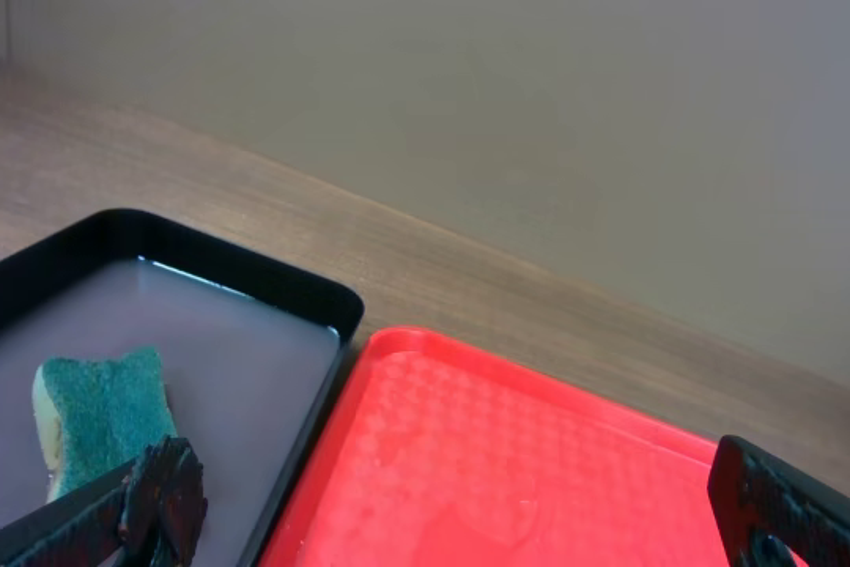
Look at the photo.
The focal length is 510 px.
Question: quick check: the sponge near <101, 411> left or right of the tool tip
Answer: From the hand's current position, the sponge near <101, 411> is to the left.

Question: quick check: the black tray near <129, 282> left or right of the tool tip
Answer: From the hand's current position, the black tray near <129, 282> is to the left.

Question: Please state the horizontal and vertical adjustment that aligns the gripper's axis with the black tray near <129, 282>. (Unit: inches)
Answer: Aligning the claw with the black tray near <129, 282> in the gripper's frame takes 8.5 inches to the left and 2.9 inches down.

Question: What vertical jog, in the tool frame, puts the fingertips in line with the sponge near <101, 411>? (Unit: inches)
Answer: In the tool frame, the vertical correction needed to align with the sponge near <101, 411> is 3.1 inches down.

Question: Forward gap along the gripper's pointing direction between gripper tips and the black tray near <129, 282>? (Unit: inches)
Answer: Depth-wise, along the approach, the black tray near <129, 282> lies in front of the fingers by 9.1 inches.

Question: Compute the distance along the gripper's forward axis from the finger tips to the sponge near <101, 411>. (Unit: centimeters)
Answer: The axial distance from the jaws to the sponge near <101, 411> is 10.8 centimeters.

